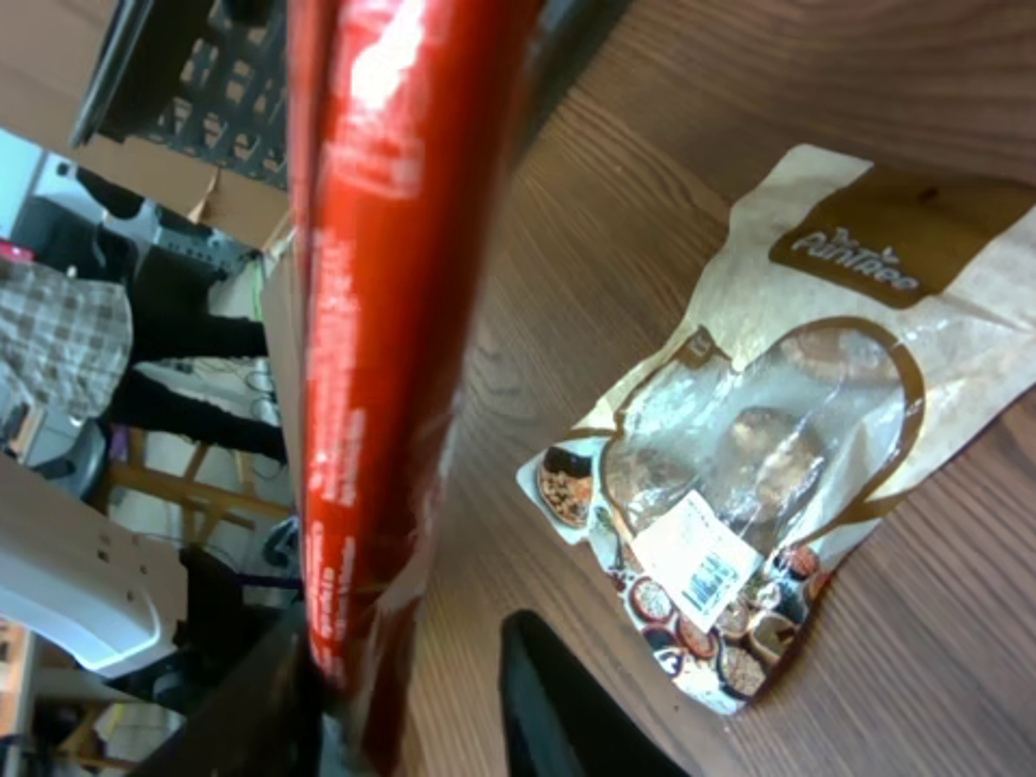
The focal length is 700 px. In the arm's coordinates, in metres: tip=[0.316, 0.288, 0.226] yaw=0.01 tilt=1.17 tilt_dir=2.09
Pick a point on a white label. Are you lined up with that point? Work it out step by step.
White label: pixel (700, 562)
Where the gripper would land, going straight down: (959, 722)
Gap right in the picture ≈ -0.064 m
Gap up in the picture ≈ 0.061 m
Picture right, in the arm's axes = (cos(yaw), sin(yaw)) = (cos(0.01), sin(0.01)) = (1.000, 0.010)
Picture up, in the arm's axes = (-sin(yaw), cos(yaw)) = (-0.010, 1.000)
Move = gap right × picture right + gap up × picture up = -0.064 × (1.000, 0.010) + 0.061 × (-0.010, 1.000) = (-0.065, 0.060) m
Goal = tip + move = (0.316, 0.288) + (-0.065, 0.060) = (0.251, 0.348) m
Length of the move = √((-0.065)² + 0.060²) = 0.088 m
Lined up (within 0.02 m)? 0.088 ≥ 0.02, so no
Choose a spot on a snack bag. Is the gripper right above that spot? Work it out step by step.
Snack bag: pixel (903, 292)
Where the gripper would land, going straight down: (959, 722)
Gap right in the picture ≈ 0.033 m (measured in the arm's xy plane; from this camera angle, the point appears left of the landing spot)
Gap up in the picture ≈ 0.142 m
Picture right, in the arm's axes = (cos(yaw), sin(yaw)) = (cos(0.01), sin(0.01)) = (1.000, 0.010)
Picture up, in the arm's axes = (-sin(yaw), cos(yaw)) = (-0.010, 1.000)
Move = gap right × picture right + gap up × picture up = 0.033 × (1.000, 0.010) + 0.142 × (-0.010, 1.000) = (0.032, 0.142) m
Goal = tip + move = (0.316, 0.288) + (0.032, 0.142) = (0.348, 0.430) m
Length of the move = √(0.032² + 0.142²) = 0.146 m
Lined up (within 0.02 m)? 0.146 ≥ 0.02, so no
